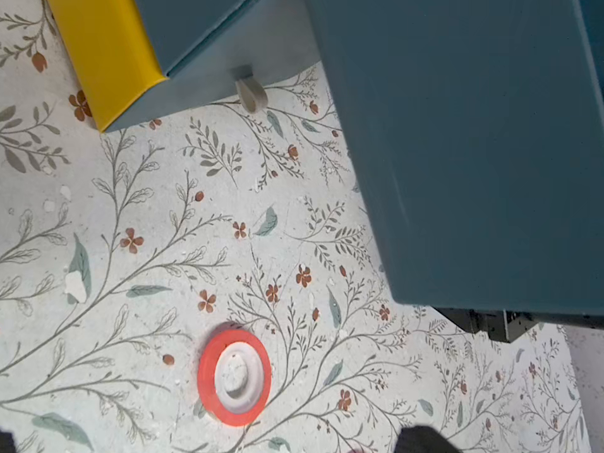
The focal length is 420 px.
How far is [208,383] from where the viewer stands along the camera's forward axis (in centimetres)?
25.7

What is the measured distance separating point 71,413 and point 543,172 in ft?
0.71

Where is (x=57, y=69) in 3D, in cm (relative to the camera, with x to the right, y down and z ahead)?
(-13.8, -8.3, 21.4)

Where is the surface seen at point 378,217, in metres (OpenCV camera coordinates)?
(0.022, -0.003, 0.136)

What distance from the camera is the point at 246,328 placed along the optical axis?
0.29 metres

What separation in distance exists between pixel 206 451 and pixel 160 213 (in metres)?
0.14

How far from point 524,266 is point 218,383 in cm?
19.9

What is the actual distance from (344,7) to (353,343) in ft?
0.93

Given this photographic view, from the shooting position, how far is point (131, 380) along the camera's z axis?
22.3cm

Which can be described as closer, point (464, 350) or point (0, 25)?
point (0, 25)

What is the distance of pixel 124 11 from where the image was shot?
6.79 inches

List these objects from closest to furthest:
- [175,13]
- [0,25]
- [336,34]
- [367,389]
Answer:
[336,34] < [175,13] < [0,25] < [367,389]

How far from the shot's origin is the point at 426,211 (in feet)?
0.42

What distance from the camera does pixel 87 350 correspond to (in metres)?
0.21

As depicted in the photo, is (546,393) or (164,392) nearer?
(164,392)

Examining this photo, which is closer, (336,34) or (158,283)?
(336,34)

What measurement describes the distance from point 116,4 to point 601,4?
9.28 inches

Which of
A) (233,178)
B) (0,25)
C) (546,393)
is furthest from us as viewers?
(546,393)

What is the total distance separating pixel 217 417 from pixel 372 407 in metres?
0.15

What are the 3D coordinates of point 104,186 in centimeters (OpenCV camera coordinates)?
(-11.3, -2.1, 22.5)

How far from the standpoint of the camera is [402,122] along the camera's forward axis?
122mm

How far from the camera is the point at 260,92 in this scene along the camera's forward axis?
269 millimetres

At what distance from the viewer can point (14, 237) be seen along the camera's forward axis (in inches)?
7.40
